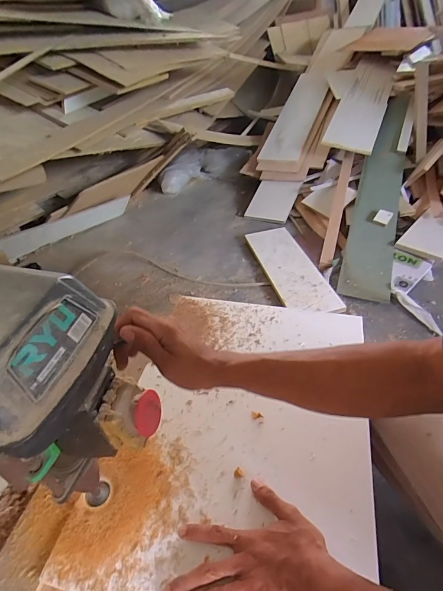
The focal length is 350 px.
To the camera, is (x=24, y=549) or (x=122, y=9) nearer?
(x=24, y=549)

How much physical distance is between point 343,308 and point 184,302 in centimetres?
51.6

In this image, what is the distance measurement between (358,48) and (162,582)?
216.3 cm

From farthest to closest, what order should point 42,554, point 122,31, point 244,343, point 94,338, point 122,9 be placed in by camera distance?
point 122,9, point 122,31, point 244,343, point 42,554, point 94,338

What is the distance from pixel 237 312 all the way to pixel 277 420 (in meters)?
0.251

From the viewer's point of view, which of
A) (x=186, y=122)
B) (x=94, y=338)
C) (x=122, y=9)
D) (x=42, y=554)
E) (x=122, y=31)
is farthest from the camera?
(x=186, y=122)

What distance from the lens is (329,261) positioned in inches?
47.47

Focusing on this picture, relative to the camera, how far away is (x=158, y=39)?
4.116 ft

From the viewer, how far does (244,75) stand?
1.696 meters

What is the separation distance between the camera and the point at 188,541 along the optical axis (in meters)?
0.444

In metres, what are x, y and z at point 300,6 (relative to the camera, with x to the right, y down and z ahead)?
(0.438, -1.599, 1.948)

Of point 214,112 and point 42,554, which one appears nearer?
point 42,554

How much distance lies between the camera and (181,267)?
49.74 inches

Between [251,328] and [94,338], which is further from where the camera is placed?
[251,328]

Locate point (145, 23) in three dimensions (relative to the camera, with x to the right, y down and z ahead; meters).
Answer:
(-0.287, -1.032, 1.333)

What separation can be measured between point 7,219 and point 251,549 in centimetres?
140.7

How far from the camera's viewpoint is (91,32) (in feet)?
3.718

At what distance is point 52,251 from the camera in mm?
1418

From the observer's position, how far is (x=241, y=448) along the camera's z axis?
52.8 cm

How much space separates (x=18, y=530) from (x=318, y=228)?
1261mm

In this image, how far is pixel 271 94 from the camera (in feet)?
6.236

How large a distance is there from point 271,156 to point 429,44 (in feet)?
2.897

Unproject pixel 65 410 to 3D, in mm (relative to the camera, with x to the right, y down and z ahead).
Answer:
(-118, 86, 267)
